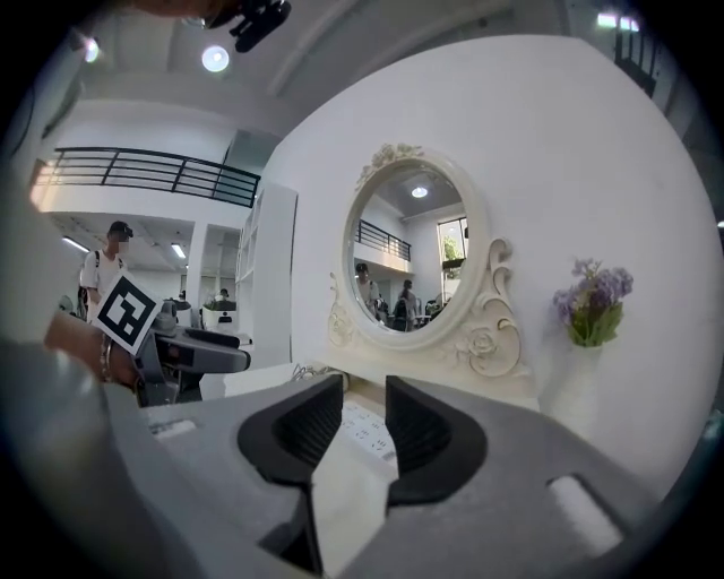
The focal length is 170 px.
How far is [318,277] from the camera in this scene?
871 millimetres

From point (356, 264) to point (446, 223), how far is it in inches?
14.73

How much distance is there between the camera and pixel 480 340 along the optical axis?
323 millimetres

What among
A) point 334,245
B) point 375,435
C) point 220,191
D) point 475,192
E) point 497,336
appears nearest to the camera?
point 375,435

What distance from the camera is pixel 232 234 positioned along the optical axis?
2889 mm

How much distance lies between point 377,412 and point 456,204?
0.59 metres

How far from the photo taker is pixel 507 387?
0.28m

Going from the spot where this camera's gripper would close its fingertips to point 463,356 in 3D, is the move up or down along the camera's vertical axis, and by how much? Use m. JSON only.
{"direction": "down", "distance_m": 0.109}

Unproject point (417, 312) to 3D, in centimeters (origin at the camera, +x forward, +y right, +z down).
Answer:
(48.7, 15.9, 7.0)

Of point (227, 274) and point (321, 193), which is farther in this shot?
point (227, 274)

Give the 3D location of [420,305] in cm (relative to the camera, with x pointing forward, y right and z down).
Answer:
(48.5, 16.5, 4.9)

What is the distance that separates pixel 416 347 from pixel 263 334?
37.89 inches

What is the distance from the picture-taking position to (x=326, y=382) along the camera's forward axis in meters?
0.09

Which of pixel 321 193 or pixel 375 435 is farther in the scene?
pixel 321 193

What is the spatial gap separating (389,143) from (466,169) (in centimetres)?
38.0

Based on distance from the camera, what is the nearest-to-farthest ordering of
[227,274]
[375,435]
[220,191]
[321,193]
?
[375,435] → [321,193] → [220,191] → [227,274]

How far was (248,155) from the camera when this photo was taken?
2976mm

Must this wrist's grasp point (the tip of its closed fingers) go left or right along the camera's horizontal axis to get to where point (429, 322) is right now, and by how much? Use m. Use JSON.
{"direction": "right", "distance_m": 0.177}

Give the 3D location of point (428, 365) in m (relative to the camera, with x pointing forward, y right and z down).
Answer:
(0.419, 0.172, 0.206)

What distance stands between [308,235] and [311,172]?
540 mm

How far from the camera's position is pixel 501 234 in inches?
12.98

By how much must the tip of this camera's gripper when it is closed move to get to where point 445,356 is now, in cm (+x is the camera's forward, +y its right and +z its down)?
(28.5, 21.2, 11.8)

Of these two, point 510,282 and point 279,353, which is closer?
point 510,282

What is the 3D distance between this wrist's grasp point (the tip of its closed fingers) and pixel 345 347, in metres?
0.58

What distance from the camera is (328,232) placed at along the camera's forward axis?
2.742 ft

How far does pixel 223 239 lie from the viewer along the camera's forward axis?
3.02m

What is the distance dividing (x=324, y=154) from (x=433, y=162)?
926mm
